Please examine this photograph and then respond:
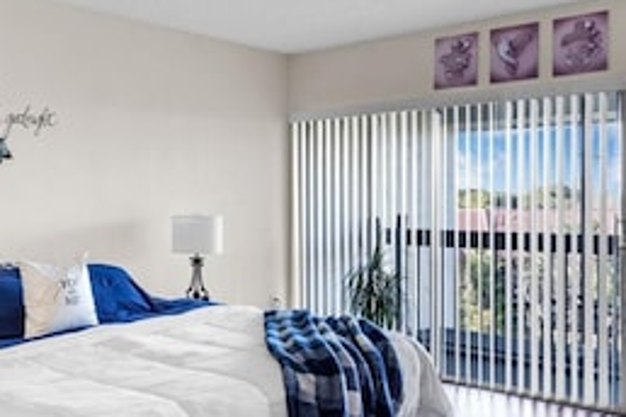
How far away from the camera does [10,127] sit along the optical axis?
398 cm

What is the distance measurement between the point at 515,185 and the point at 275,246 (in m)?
2.00

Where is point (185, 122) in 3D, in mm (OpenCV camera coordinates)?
(-965, -646, 5247)

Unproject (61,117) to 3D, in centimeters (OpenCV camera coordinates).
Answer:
(-159, -58, 429)

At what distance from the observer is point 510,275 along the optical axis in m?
5.17

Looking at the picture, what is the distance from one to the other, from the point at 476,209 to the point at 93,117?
272cm

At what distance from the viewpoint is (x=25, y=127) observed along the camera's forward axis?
4.06m

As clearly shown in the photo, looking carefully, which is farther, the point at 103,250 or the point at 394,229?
the point at 394,229

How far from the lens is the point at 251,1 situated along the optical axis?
4.45 meters

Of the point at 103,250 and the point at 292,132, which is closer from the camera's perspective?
the point at 103,250

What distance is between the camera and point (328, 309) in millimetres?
6067

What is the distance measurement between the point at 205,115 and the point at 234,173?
0.56m

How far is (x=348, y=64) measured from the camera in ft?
19.2

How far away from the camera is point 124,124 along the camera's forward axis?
15.6 ft

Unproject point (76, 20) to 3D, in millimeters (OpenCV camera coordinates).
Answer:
(-1521, -1214, 4376)

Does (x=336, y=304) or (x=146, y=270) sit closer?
(x=146, y=270)

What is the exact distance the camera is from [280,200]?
6217 millimetres

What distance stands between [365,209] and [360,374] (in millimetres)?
2943

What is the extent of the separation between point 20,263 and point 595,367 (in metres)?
3.59

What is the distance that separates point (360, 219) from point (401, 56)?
1.28 m

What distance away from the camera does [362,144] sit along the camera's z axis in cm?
582
